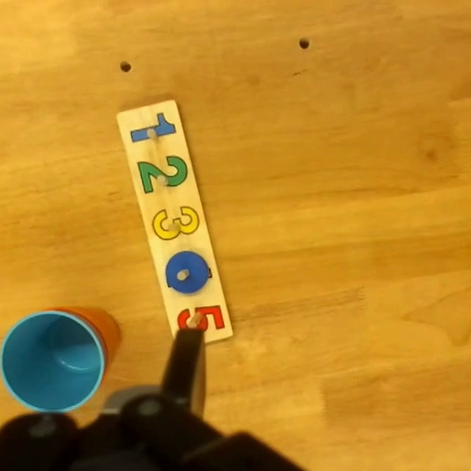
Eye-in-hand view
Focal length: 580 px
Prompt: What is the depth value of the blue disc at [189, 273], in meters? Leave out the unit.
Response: 0.534

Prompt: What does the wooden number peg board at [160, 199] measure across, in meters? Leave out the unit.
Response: 0.057

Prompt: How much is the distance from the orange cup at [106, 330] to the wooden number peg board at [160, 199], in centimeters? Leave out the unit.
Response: 12.9

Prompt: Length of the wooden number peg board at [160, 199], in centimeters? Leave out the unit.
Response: 20.5

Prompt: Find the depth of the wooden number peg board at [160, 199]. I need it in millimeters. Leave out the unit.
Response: 528

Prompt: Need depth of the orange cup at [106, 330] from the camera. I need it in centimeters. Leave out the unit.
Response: 48.5

